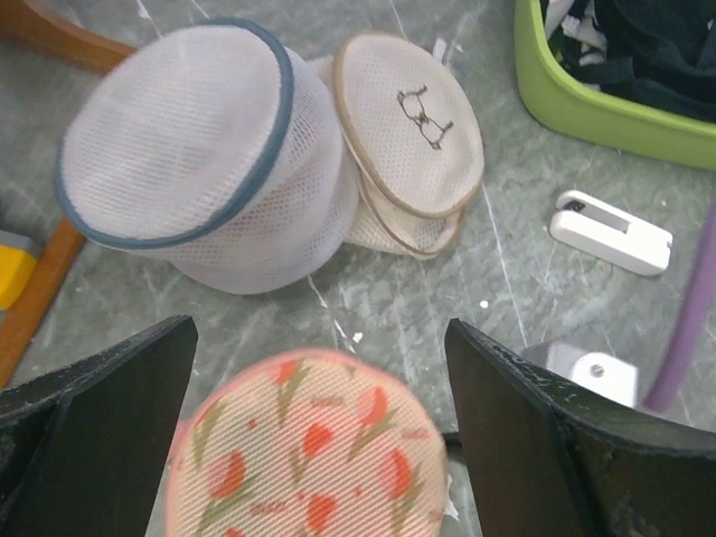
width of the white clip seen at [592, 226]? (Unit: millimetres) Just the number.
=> 45
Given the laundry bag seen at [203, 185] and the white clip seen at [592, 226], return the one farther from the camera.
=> white clip
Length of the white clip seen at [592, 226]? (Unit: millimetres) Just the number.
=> 103
